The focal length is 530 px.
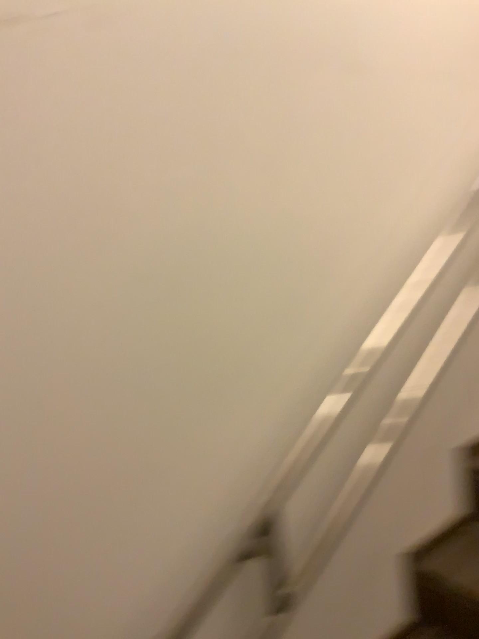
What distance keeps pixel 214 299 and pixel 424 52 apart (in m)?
0.85

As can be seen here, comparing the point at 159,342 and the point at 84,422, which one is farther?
the point at 159,342

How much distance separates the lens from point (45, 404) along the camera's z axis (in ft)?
2.64

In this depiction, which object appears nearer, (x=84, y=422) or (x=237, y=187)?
(x=84, y=422)

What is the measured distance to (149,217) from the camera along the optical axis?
2.93 feet

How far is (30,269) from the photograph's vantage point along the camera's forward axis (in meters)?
0.78

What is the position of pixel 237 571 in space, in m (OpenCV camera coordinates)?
(0.00, 0.50, 1.03)

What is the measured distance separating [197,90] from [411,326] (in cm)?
74

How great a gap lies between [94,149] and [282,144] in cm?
39

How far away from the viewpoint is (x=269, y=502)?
106 centimetres

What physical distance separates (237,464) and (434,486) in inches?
25.5

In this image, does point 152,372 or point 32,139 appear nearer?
point 32,139

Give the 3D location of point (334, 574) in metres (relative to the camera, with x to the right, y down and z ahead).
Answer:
(0.21, 0.58, 1.18)

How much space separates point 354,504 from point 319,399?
0.89 ft

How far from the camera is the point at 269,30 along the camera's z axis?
3.34 ft

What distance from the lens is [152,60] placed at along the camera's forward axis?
88cm

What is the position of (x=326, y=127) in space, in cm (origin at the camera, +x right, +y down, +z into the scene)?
(19, -39, 112)

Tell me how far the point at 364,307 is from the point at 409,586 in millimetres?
727

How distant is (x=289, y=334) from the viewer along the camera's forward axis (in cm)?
108

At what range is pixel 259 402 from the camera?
1042mm

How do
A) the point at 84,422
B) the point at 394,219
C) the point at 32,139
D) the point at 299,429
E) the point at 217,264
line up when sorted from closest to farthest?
the point at 32,139 → the point at 84,422 → the point at 217,264 → the point at 299,429 → the point at 394,219

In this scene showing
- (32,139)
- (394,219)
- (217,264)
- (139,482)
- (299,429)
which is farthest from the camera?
(394,219)

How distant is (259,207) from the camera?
40.3 inches
